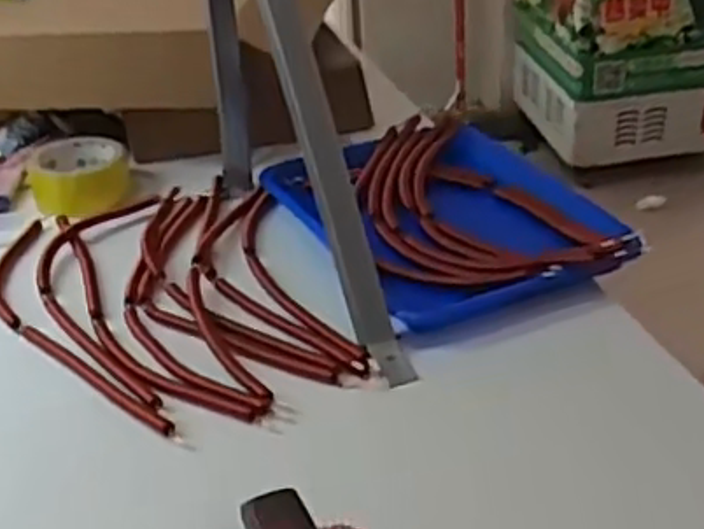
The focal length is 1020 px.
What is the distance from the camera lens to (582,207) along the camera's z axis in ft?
3.096

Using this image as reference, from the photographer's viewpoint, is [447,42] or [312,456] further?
[447,42]

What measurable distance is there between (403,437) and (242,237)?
0.301 m

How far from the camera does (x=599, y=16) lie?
2.246 metres

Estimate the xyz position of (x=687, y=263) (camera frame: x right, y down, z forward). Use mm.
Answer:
(849, -3, 2543)

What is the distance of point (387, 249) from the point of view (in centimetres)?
90.5

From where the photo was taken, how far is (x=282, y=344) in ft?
2.574

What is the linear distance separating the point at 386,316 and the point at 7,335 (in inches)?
11.85

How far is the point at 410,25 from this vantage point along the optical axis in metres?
2.703

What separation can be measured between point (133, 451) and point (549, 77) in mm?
1966

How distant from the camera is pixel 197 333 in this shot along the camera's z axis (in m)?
0.809

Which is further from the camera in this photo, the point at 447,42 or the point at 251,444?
the point at 447,42

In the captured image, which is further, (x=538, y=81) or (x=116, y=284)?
(x=538, y=81)

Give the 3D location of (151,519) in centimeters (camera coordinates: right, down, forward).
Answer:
(-13.4, 17.1, 68.2)

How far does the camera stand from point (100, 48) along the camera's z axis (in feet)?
3.428

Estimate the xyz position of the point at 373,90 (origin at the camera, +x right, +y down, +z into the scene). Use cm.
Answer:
(2.6, -20.4, 120.5)

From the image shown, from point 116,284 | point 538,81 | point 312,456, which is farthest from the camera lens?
point 538,81

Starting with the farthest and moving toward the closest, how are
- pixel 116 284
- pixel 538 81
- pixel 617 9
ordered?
pixel 538 81
pixel 617 9
pixel 116 284

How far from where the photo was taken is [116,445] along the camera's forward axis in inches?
28.03

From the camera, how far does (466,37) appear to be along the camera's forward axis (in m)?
2.751

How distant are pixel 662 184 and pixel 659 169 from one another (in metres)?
0.040

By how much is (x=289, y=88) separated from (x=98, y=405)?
10.95 inches

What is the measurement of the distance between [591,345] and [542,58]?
6.023ft
